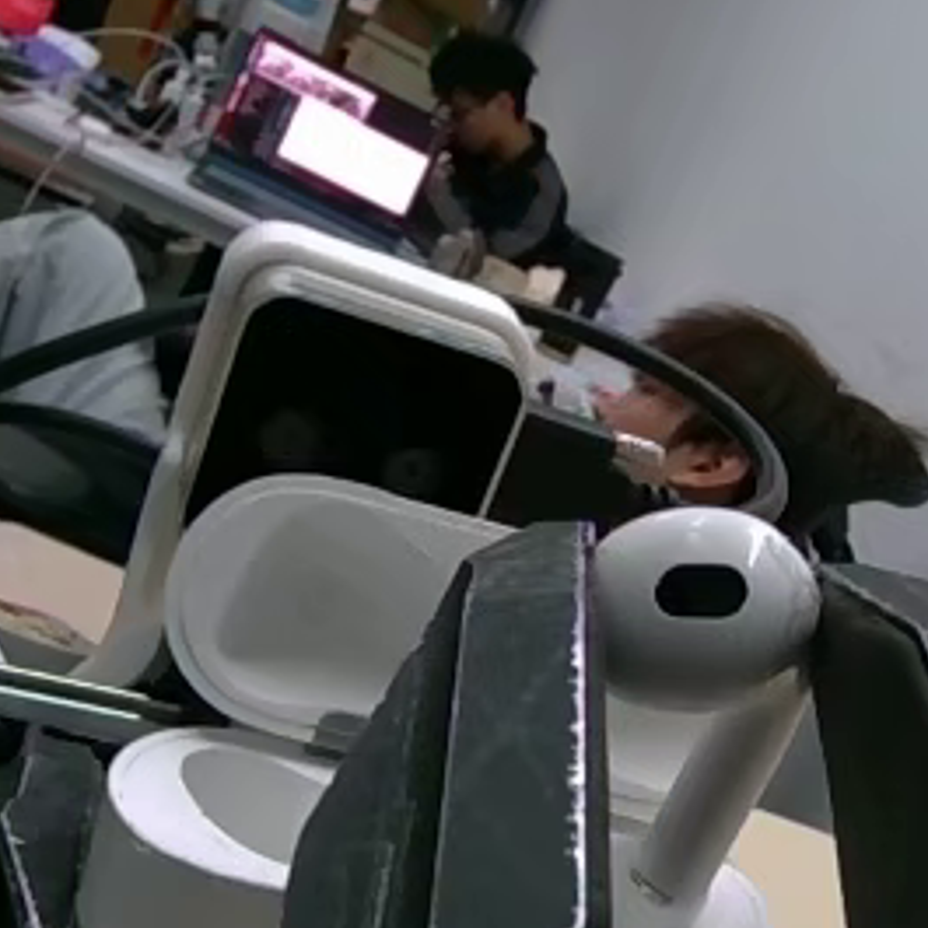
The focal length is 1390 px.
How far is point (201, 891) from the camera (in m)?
0.121
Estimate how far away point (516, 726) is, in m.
0.069
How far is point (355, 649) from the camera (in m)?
0.178
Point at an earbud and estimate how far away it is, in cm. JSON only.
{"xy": [709, 600], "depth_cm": 9.5}
